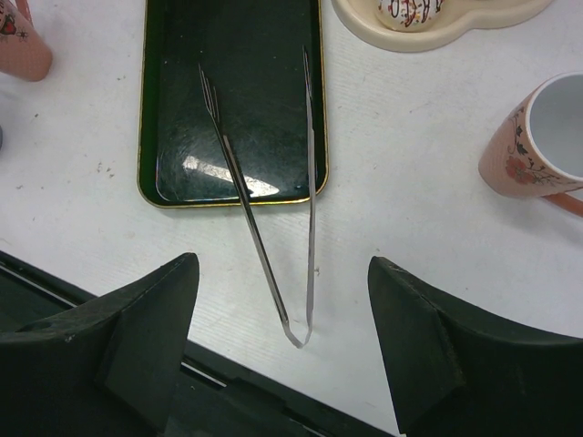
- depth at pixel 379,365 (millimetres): 321
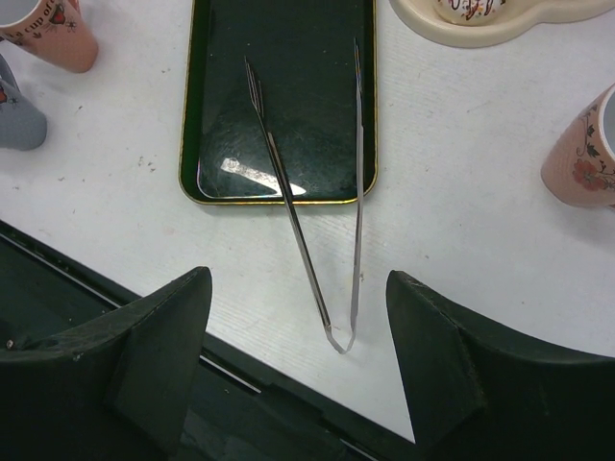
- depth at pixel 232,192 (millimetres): 362
